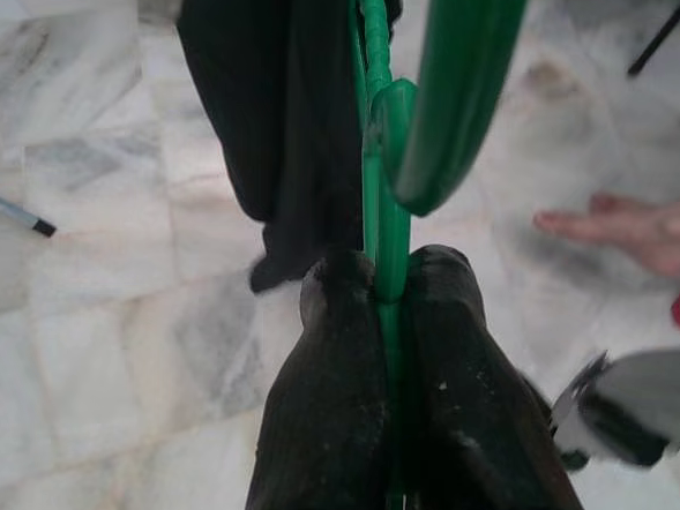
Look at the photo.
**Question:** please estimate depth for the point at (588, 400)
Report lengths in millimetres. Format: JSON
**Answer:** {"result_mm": 434}

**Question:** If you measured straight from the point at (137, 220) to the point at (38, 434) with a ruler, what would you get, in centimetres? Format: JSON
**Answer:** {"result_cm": 39.1}

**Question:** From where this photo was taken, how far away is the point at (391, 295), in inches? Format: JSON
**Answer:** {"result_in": 3.2}

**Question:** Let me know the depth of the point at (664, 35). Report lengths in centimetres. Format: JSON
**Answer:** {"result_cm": 89.1}

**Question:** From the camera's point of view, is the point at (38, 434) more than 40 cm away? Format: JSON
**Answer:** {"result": true}

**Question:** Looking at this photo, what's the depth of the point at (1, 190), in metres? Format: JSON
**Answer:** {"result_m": 0.875}

